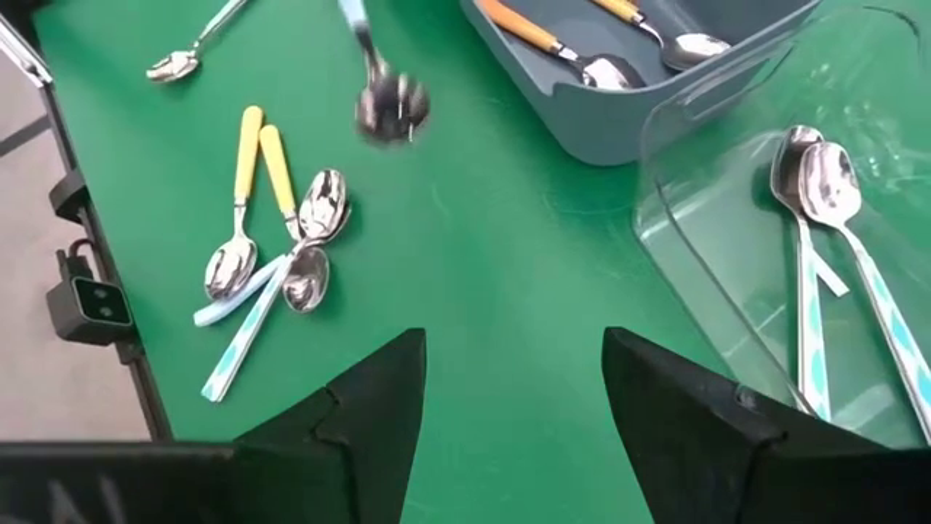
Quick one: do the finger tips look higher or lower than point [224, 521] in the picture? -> higher
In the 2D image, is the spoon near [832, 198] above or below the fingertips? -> above
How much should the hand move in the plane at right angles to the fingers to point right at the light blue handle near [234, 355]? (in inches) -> 7.4 to the left, 5.4 down
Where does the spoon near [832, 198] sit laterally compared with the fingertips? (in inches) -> 9.3 to the right
